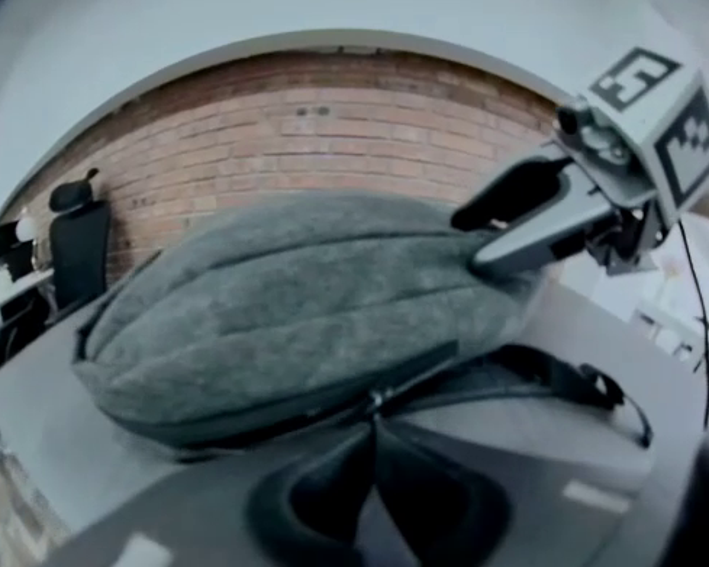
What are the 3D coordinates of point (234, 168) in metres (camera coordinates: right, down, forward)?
(-0.421, -0.412, 0.695)

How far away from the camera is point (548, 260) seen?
0.111 metres

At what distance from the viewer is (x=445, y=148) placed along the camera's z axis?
2.123 feet

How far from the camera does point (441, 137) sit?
636 mm

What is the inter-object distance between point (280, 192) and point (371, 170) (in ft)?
1.023

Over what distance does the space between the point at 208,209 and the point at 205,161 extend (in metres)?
0.178

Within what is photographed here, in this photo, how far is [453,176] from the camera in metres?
0.674

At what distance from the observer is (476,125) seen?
60.9 centimetres

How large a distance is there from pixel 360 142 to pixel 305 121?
195mm

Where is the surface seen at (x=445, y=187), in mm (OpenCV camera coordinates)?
(303, -332, 689)

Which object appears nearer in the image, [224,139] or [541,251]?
[541,251]

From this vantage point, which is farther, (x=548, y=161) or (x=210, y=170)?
(x=210, y=170)

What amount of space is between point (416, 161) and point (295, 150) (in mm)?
397

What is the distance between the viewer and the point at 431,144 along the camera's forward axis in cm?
64.6

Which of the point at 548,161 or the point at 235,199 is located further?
the point at 235,199

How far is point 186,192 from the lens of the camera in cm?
72.0

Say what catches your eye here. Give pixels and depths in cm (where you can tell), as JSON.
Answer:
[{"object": "red brick wall", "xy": [325, 121], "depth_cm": 64.0}, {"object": "thin dark strap", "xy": [395, 547]}]

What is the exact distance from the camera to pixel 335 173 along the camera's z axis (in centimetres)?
69.5
